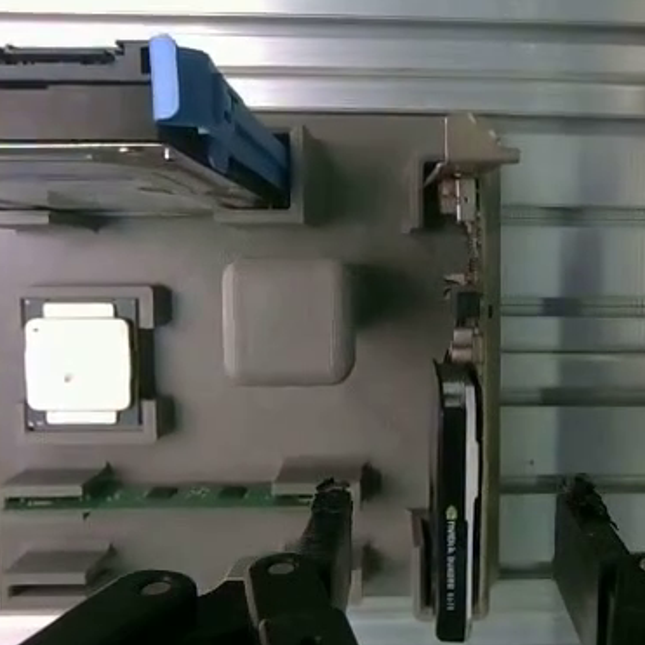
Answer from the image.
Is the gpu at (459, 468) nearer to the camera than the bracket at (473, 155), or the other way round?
The bracket, it seems.
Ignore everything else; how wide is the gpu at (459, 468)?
Something like 1.5 centimetres.
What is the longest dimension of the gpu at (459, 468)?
I'd say 9.4 centimetres.
